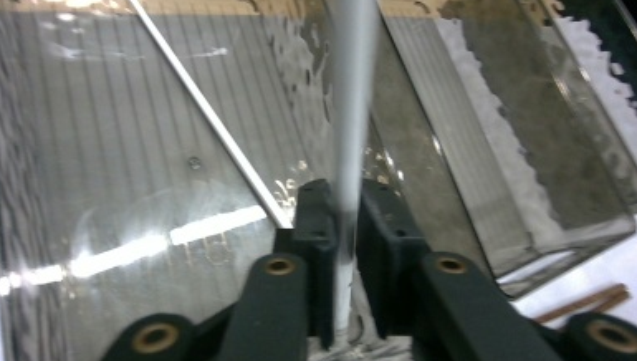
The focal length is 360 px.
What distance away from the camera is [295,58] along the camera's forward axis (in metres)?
0.23

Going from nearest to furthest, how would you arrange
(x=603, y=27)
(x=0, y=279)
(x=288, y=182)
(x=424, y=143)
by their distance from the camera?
(x=0, y=279)
(x=424, y=143)
(x=288, y=182)
(x=603, y=27)

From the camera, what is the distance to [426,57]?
0.34 m

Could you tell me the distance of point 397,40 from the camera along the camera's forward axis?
327 mm

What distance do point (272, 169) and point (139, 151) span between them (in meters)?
0.08

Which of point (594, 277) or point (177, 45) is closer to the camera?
point (177, 45)

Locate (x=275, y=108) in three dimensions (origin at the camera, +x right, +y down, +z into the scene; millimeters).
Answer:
(-30, -49, 246)

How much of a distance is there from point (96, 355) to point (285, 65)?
198 mm

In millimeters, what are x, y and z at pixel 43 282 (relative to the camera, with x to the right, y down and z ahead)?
(-120, 44, 152)

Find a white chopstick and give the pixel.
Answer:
[351,110]

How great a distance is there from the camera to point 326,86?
0.21 meters

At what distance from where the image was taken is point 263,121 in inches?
9.36

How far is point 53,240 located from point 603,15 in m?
0.54

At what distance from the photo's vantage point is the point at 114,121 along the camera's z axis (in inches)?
7.80

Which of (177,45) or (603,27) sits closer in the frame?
(177,45)

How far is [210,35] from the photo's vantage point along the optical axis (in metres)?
0.24

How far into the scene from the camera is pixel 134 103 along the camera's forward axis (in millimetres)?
207
